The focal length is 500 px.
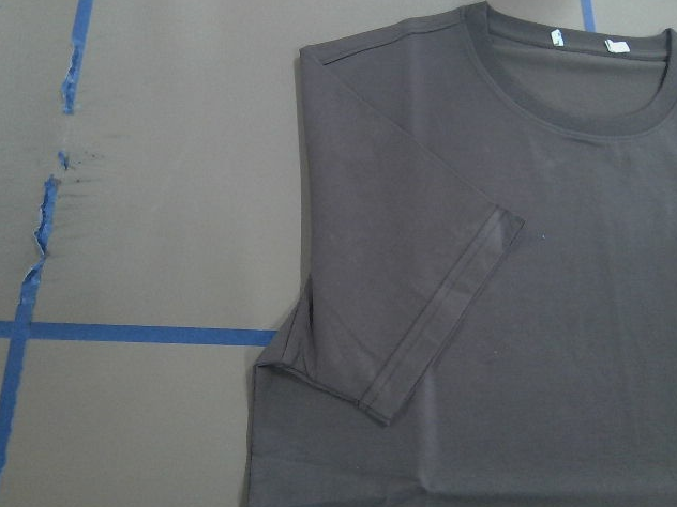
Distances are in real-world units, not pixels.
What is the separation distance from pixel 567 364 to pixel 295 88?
27.0 centimetres

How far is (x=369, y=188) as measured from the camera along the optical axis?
350 mm

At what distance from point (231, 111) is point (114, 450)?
9.03 inches

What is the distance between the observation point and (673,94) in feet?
1.35

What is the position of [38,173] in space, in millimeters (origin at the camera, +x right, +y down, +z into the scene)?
(-193, -51, 320)

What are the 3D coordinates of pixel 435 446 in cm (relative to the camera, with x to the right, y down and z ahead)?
(6.0, 11.9, 30.5)

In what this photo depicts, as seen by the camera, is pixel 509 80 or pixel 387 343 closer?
pixel 387 343

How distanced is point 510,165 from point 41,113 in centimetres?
32.8

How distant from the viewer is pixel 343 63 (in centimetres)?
37.6

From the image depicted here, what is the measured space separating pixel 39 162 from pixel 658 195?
0.44m

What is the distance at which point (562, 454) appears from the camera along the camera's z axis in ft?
1.03

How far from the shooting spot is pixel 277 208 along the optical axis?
0.34 meters

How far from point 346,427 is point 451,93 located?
255 millimetres

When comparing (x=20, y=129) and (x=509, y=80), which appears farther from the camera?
(x=509, y=80)

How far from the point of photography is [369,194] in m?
0.35

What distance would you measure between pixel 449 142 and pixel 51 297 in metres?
0.28

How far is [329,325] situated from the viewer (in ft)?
1.04

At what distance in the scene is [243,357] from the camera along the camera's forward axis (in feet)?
1.00

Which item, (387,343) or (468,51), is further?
(468,51)

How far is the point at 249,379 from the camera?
0.993ft

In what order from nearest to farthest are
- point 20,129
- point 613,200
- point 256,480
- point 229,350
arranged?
point 256,480, point 229,350, point 20,129, point 613,200

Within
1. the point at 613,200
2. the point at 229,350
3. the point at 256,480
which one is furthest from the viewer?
the point at 613,200

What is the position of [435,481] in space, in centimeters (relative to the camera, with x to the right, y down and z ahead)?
(5.9, 13.8, 30.0)
